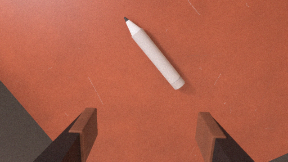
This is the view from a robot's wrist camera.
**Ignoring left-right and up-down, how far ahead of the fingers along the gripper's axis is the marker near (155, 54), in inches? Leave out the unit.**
5.8

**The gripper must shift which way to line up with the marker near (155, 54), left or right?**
right

